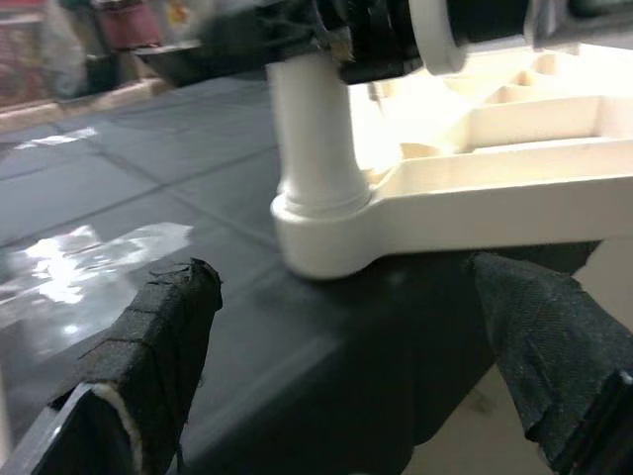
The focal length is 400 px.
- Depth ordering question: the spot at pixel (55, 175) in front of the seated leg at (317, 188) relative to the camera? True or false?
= false
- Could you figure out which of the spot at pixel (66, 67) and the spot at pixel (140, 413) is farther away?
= spot at pixel (66, 67)
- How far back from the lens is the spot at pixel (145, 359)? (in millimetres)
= 65
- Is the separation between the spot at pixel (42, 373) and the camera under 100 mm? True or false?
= false
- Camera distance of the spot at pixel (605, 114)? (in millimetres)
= 329
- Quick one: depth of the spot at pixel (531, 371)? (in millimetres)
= 75
